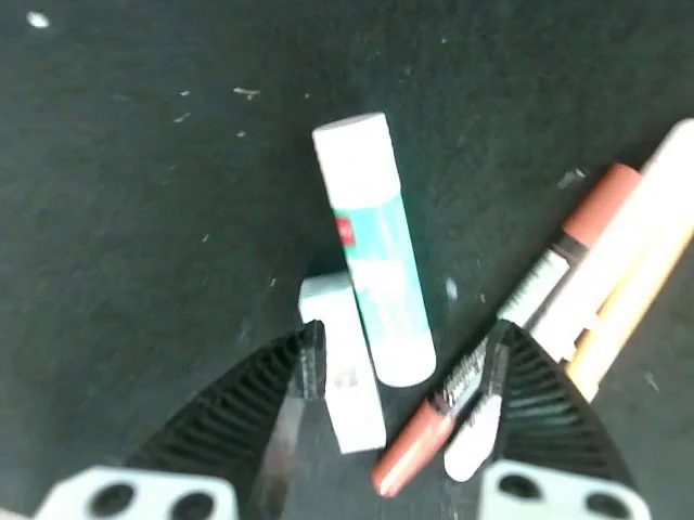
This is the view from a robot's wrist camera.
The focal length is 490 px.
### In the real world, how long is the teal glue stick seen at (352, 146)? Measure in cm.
8.6 cm.

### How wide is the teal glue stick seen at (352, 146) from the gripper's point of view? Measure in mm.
21 mm.

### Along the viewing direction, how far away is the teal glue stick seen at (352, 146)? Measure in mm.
135 mm.

